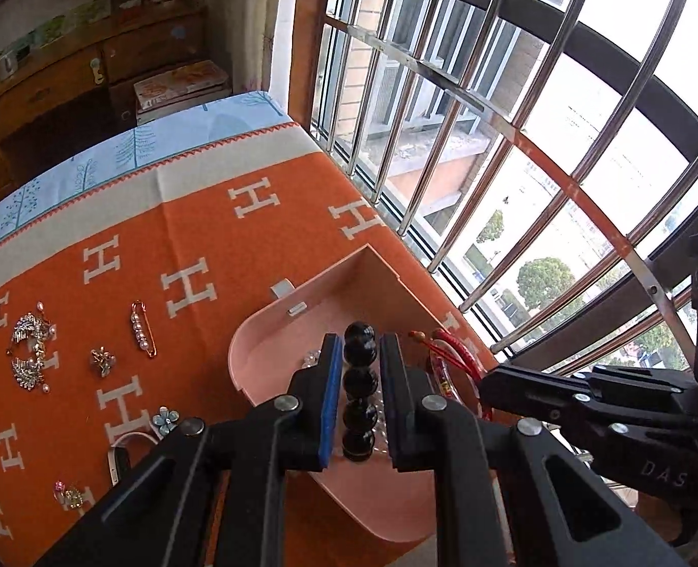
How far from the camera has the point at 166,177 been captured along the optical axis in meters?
0.295

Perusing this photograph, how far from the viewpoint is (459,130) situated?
0.503 meters

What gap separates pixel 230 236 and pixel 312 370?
213mm

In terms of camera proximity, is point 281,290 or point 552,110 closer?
point 281,290

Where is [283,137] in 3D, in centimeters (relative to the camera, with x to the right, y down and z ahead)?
(-8.4, -18.1, 35.5)

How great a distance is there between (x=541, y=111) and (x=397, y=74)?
364mm

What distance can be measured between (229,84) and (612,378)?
888 mm

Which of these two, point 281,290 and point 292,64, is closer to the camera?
point 281,290

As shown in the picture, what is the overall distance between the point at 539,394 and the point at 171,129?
47.9cm

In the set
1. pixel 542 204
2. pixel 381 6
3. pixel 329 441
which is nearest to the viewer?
pixel 329 441

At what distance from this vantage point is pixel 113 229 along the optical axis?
253 mm

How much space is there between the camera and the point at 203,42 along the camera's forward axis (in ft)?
2.249

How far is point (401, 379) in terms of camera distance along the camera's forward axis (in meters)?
0.090

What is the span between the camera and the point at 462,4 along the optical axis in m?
0.334

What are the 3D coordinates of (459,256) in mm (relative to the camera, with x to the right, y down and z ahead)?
(237, -56, 639)

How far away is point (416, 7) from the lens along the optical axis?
39.8 centimetres

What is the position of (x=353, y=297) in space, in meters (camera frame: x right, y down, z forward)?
(0.004, 0.011, 0.257)

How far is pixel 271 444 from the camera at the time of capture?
65 mm

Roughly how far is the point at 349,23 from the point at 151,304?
71.3 cm

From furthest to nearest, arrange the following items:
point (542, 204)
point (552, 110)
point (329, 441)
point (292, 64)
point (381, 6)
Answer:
1. point (292, 64)
2. point (381, 6)
3. point (542, 204)
4. point (552, 110)
5. point (329, 441)

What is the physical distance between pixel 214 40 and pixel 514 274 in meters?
1.035

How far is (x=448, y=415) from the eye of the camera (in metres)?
0.072

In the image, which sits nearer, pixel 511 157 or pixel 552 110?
pixel 552 110
